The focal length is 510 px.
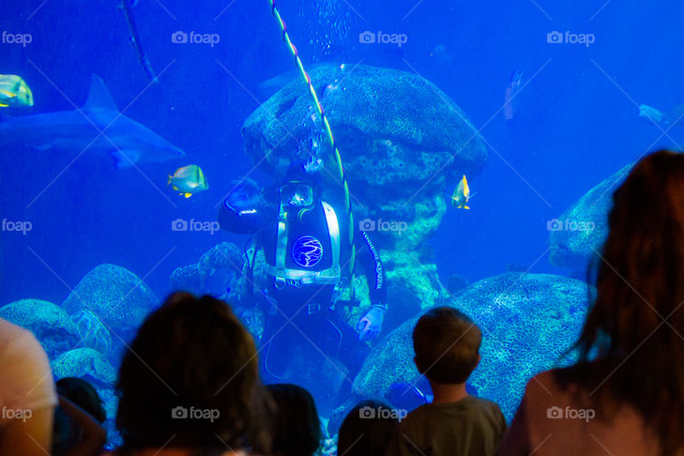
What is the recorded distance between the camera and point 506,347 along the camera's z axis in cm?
745

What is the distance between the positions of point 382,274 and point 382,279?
0.29 ft

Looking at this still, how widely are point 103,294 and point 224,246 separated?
3443 mm

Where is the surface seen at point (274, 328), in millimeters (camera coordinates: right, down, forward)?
(-1390, 2101, 10475)

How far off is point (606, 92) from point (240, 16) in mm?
56826

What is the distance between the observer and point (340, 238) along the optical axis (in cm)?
827

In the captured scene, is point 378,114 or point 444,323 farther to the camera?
point 378,114

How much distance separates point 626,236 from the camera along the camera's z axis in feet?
3.34

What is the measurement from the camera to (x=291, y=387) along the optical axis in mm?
2262

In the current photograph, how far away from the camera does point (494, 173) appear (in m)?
77.3

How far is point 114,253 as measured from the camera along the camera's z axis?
56299 mm

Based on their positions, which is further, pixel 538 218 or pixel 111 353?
pixel 538 218

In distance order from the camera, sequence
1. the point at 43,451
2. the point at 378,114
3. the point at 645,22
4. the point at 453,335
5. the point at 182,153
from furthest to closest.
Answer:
1. the point at 645,22
2. the point at 182,153
3. the point at 378,114
4. the point at 453,335
5. the point at 43,451

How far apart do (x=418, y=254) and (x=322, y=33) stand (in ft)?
208

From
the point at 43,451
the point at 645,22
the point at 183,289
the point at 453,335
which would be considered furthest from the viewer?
the point at 645,22

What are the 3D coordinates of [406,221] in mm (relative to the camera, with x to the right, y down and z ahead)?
(1434, -123, 11074)

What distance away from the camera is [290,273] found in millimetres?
7974

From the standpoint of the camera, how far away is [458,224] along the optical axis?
217 feet

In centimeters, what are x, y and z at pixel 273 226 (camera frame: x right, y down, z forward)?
(-116, -1, 867)

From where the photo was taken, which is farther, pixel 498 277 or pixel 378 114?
pixel 378 114

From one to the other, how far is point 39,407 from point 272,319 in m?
9.49

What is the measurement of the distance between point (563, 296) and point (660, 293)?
7629 millimetres

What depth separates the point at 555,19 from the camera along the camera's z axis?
70.3 meters
